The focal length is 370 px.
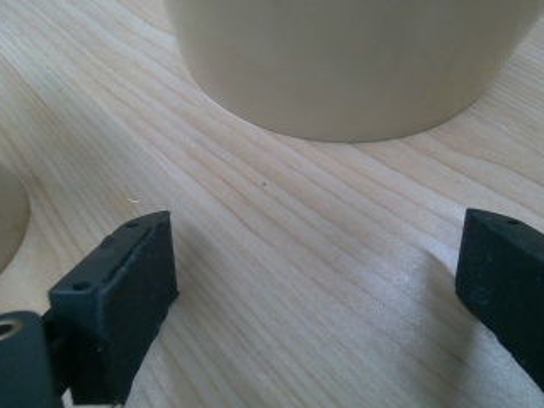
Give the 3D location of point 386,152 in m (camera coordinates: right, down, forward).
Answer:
(0.039, -0.018, 0.124)

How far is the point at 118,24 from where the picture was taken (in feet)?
0.530

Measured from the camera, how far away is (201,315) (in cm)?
10.0

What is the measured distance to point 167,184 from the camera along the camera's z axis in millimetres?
121

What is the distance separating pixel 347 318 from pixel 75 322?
66 millimetres

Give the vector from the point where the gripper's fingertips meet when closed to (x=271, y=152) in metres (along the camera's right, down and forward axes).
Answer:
(-0.013, -0.024, 0.013)

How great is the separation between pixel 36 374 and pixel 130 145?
0.093 meters

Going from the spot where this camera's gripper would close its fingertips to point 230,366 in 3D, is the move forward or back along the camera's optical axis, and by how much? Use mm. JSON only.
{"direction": "back", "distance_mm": 18}

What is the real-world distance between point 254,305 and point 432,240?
56mm

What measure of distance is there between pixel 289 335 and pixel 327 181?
0.049m

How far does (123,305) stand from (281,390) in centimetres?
4.8

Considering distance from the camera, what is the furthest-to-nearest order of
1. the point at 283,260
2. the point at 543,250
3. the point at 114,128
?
the point at 114,128 → the point at 283,260 → the point at 543,250

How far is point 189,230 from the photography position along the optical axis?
113mm

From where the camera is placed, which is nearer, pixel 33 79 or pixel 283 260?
pixel 283 260

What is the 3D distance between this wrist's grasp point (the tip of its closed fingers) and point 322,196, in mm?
11

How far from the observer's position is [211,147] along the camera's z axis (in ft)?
0.418

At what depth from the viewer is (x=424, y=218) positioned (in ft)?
0.366

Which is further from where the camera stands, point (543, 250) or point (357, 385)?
point (357, 385)

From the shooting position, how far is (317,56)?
0.320 feet

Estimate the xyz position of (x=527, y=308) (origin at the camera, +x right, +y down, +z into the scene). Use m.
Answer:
(0.047, 0.019, 0.066)

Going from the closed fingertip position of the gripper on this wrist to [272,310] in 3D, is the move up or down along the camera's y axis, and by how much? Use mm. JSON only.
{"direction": "down", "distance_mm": 22}

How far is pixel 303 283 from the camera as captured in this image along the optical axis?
10.3 centimetres

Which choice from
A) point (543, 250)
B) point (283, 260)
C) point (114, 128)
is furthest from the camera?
point (114, 128)

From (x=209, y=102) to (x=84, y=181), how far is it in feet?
0.167

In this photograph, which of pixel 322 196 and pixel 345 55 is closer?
pixel 345 55

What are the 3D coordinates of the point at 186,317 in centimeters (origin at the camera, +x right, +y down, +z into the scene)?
(-2.3, 3.0, 10.0)

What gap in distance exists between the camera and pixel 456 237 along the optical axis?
10.8cm
